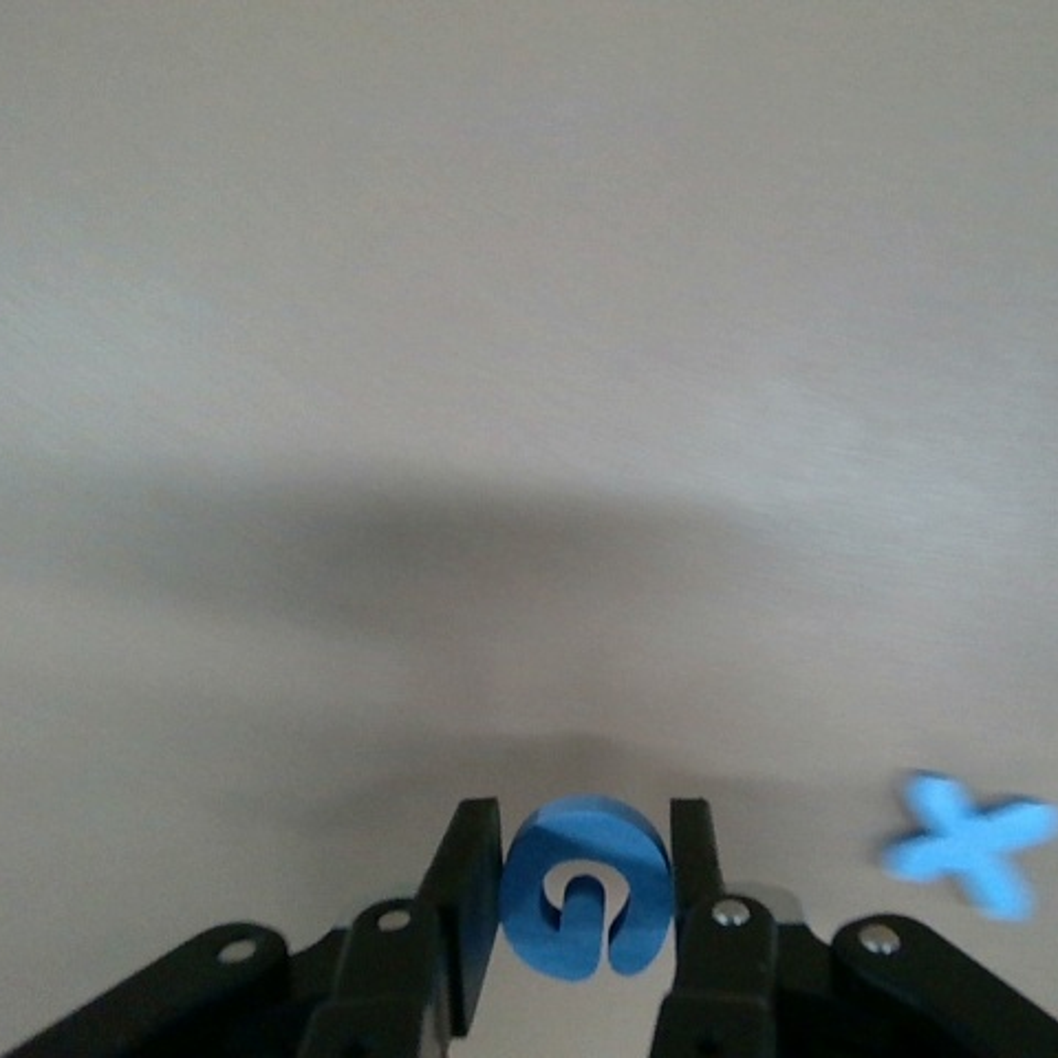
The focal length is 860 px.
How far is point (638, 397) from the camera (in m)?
0.20
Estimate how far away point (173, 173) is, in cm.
19.7
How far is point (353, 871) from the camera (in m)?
0.20
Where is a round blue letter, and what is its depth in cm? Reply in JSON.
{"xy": [583, 891], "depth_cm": 14.3}
